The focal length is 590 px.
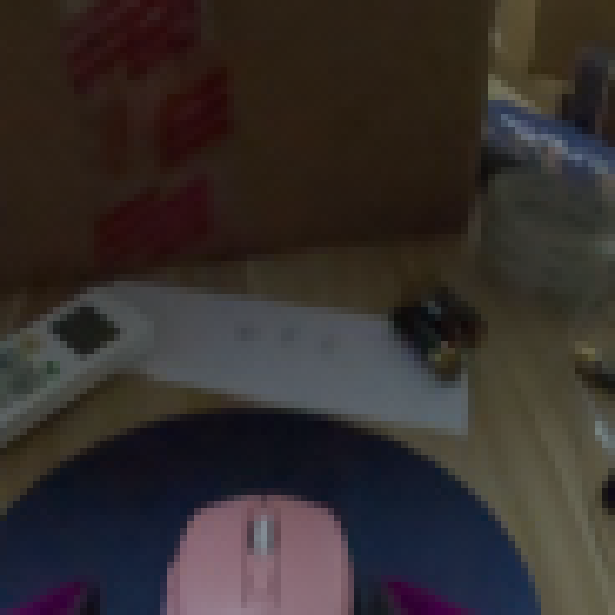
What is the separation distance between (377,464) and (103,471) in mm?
120

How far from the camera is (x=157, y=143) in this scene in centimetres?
31.1

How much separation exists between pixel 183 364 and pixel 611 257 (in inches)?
10.75

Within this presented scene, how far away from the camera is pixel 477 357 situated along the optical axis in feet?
1.031

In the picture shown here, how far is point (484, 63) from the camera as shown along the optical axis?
336 mm

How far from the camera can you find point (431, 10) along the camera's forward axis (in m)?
0.304

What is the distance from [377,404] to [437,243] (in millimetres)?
164

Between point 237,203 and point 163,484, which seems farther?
point 237,203

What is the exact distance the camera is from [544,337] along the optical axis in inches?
13.02

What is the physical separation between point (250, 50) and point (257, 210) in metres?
0.102

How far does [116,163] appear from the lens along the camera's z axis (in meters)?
0.312

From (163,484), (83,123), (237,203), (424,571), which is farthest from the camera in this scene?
(237,203)

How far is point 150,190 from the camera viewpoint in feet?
1.078

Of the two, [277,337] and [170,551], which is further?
[277,337]

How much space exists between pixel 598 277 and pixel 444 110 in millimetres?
142

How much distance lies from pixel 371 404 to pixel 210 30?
20.8cm

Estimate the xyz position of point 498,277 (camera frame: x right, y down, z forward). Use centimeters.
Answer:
(12.6, -2.1, 37.1)

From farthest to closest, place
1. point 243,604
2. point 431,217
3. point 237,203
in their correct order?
point 431,217 > point 237,203 > point 243,604

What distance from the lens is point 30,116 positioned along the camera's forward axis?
0.279 meters

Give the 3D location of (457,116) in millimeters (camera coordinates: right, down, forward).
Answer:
(99, -123, 355)

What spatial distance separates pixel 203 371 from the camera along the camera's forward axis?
0.976ft

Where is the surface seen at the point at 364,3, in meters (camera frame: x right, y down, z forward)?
(0.036, -0.168, 0.292)

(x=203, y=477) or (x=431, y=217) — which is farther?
(x=431, y=217)
